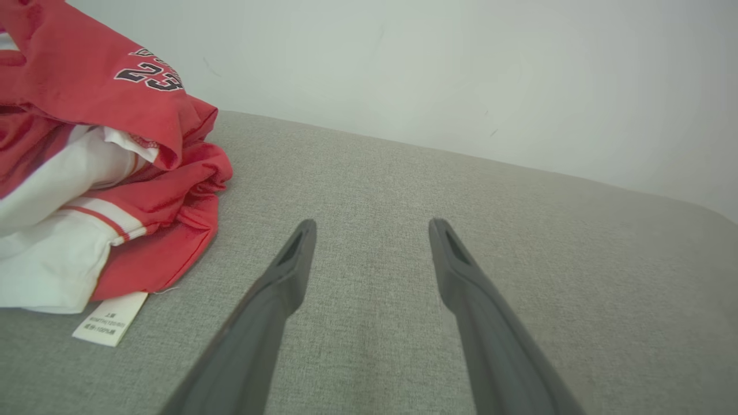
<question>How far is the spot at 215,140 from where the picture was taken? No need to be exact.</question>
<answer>32 centimetres</answer>
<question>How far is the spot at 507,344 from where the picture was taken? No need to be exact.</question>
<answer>6 centimetres</answer>
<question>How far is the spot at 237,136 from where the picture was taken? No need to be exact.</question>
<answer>34 centimetres</answer>
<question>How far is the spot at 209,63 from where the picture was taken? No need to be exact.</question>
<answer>53 centimetres</answer>
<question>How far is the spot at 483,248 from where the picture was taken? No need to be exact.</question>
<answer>25 centimetres</answer>
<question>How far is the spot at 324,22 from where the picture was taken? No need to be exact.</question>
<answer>49 centimetres</answer>
